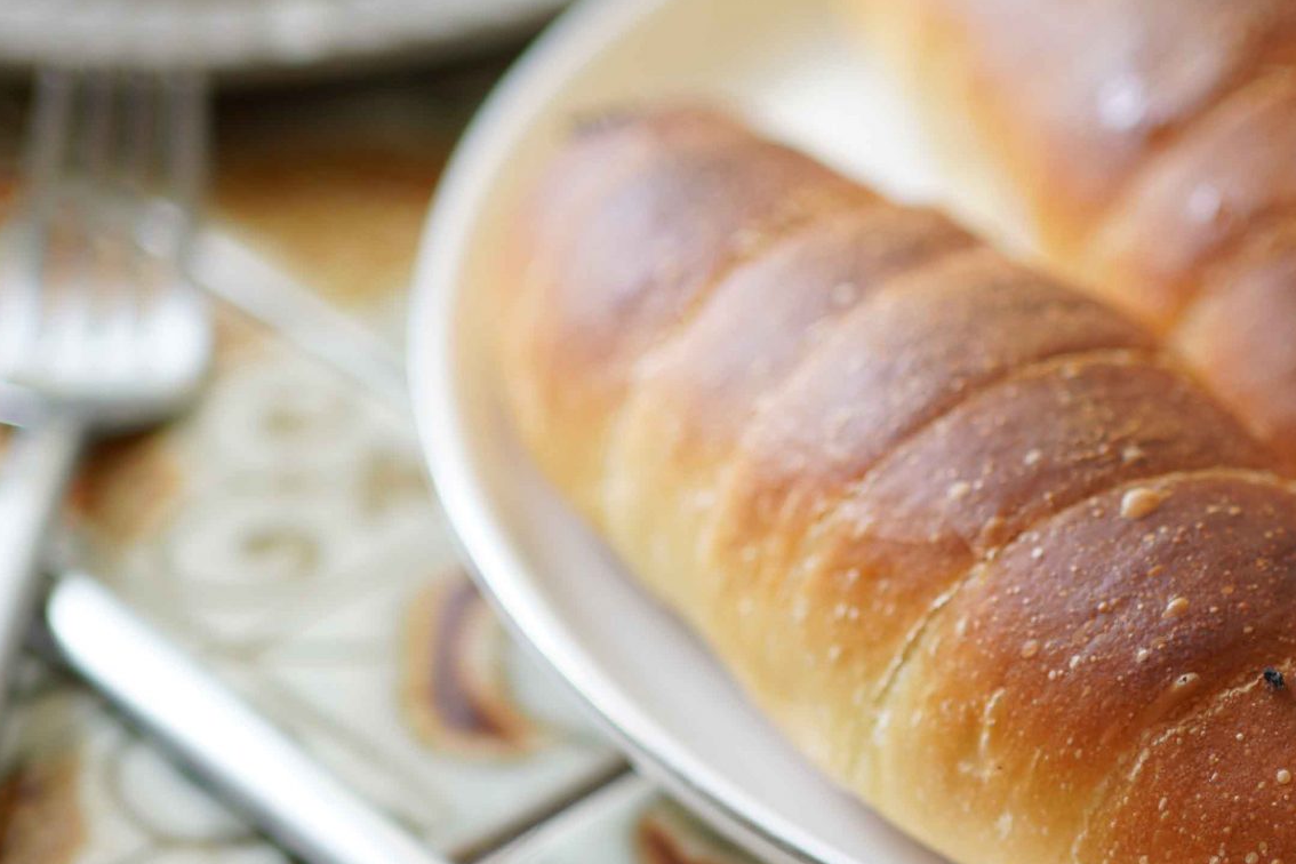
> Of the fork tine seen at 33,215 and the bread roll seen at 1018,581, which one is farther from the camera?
The fork tine
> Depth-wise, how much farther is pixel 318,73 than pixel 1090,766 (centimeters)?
Around 15cm
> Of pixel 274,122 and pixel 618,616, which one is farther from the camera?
Pixel 274,122
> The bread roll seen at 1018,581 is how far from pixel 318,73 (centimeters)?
Around 18cm
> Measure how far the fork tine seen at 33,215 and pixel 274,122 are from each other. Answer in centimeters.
Around 6cm
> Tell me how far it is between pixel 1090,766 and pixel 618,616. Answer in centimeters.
Around 7cm
